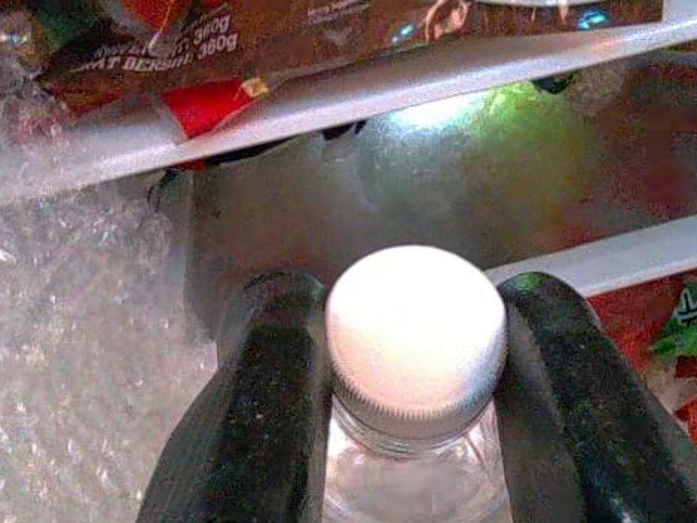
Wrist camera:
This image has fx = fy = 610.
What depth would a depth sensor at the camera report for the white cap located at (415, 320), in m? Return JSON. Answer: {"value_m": 0.088}
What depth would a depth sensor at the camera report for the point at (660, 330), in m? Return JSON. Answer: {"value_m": 0.381}
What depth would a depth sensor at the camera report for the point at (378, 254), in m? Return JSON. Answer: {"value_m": 0.096}
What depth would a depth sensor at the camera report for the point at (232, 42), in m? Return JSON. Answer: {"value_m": 0.181}
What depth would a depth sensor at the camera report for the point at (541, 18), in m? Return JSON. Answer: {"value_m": 0.176}
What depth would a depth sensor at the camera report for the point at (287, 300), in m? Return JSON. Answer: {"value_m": 0.087}
